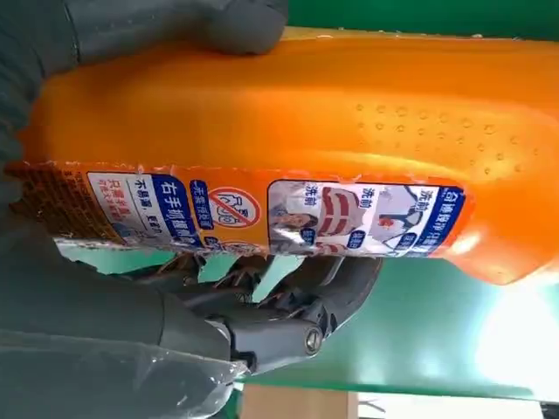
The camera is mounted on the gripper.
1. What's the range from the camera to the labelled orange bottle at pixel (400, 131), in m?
Around 0.098 metres.
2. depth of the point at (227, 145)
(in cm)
Roughly 10.3 centimetres.
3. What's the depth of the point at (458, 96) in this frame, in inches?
It's about 3.8 inches away.
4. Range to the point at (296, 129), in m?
It's roughly 0.100 metres from the lens.
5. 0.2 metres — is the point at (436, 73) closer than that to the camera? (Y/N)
Y
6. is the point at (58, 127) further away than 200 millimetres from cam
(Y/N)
N
